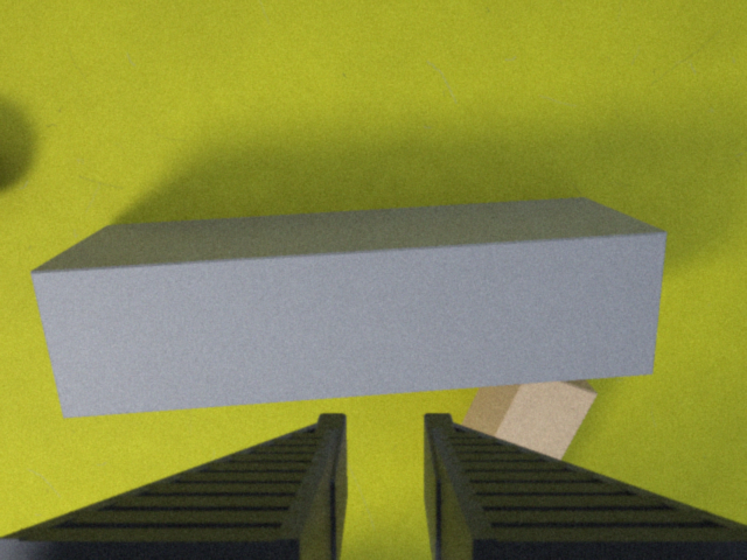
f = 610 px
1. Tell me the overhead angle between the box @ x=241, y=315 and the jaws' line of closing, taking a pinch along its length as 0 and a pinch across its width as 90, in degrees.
2 deg.
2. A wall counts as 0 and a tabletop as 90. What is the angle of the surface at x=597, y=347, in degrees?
90 deg.
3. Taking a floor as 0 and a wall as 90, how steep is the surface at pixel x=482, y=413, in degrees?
90 deg.
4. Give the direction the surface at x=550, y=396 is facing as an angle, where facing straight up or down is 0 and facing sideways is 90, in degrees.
0 deg.
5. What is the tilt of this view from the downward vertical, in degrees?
18 deg.
